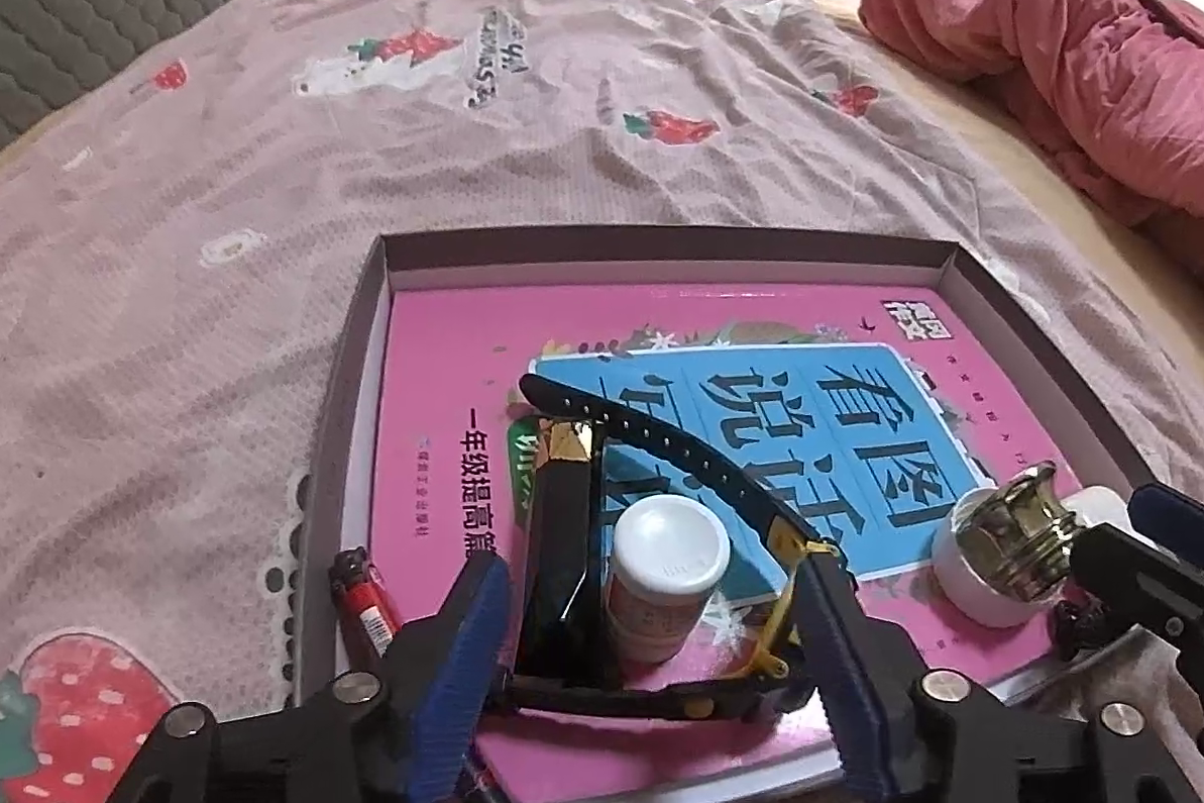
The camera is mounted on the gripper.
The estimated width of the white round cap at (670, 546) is 2.7 centimeters.
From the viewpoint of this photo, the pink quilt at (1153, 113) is 47.6 centimeters away.
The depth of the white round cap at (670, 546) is 13.8 centimeters.
